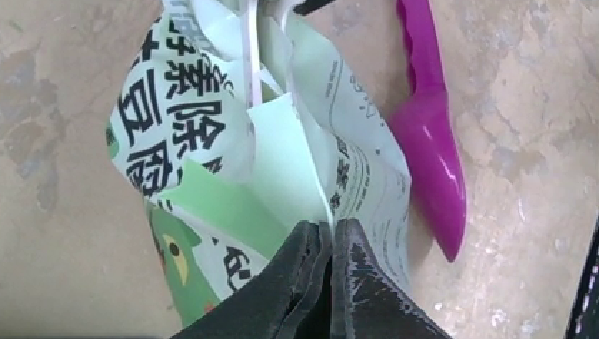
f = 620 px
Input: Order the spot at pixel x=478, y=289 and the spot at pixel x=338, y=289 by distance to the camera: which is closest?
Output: the spot at pixel x=338, y=289
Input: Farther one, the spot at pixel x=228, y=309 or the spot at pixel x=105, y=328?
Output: the spot at pixel x=105, y=328
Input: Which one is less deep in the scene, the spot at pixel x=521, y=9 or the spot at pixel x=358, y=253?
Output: the spot at pixel x=358, y=253
